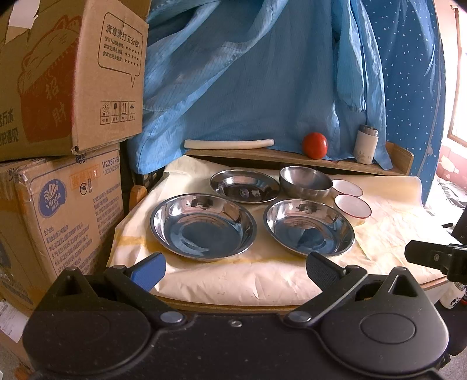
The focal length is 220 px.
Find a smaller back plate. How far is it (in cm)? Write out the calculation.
Pixel: (244, 186)
Edges: (209, 181), (279, 191)
Apparent size = √((279 - 209)² + (191 - 181)²) = 71 px
Actual size ≈ 16.1 cm
Depth = focal length × actual size / apparent size = 220 × 16.1 / 71 = 49.9 cm
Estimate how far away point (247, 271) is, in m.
0.287
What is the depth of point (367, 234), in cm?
39.5
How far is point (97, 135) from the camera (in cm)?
21.2
